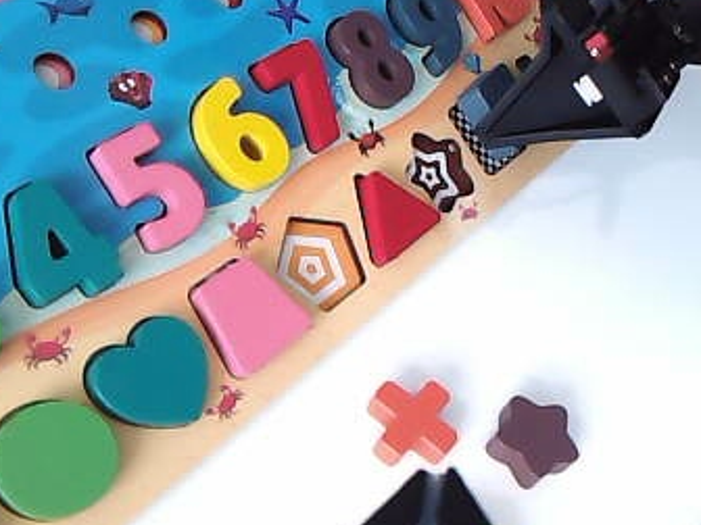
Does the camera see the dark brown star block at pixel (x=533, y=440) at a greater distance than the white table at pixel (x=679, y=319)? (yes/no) no
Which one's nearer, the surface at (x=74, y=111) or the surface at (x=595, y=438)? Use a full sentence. In the depth comparison of the surface at (x=74, y=111) and the surface at (x=595, y=438), the closer one is the surface at (x=74, y=111).
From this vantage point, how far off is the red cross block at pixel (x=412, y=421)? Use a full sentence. The z-distance from the camera to the red cross block at pixel (x=412, y=421) is 38.5 cm.
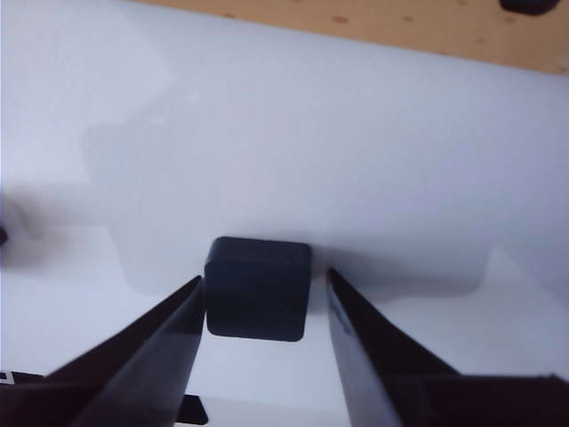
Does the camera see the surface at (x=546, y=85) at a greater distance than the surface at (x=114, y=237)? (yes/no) no
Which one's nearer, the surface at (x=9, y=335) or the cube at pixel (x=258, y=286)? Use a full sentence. In the depth comparison of the surface at (x=9, y=335) and the cube at pixel (x=258, y=286), the closer one is the cube at pixel (x=258, y=286).
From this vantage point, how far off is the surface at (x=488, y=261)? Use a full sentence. The z-distance from the camera to the surface at (x=488, y=261) is 12.6 cm.
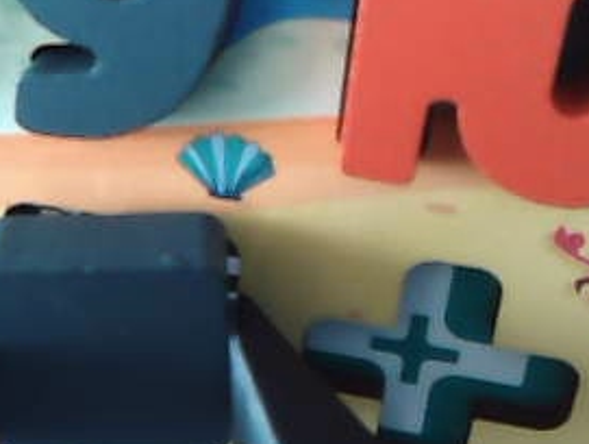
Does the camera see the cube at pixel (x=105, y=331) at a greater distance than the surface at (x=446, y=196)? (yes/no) no
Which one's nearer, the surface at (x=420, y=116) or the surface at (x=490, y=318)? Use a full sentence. In the depth comparison of the surface at (x=420, y=116) and the surface at (x=490, y=318), the closer one is the surface at (x=420, y=116).
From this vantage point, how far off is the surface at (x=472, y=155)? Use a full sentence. The z-distance from the camera to the surface at (x=472, y=155) is 12.8 cm.
